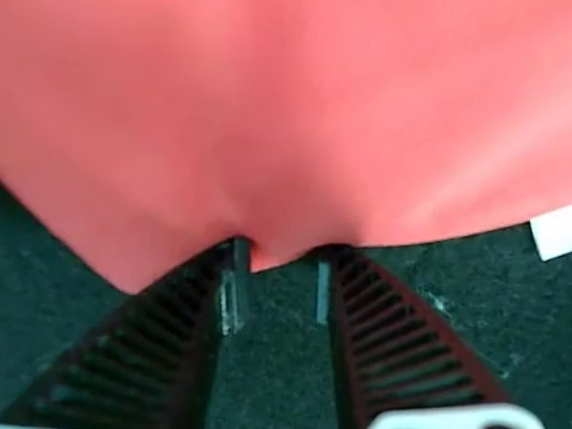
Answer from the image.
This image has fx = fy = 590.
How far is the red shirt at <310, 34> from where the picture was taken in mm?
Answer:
Around 107 millimeters.
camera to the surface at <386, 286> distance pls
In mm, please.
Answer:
105 millimeters, roughly.
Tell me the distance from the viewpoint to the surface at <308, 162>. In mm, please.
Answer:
Close to 119 millimeters.
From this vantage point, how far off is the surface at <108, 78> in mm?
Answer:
About 112 millimeters from the camera.
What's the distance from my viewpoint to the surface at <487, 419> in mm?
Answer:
Estimated at 81 millimeters.
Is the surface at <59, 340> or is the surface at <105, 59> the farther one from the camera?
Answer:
That's the surface at <59, 340>.
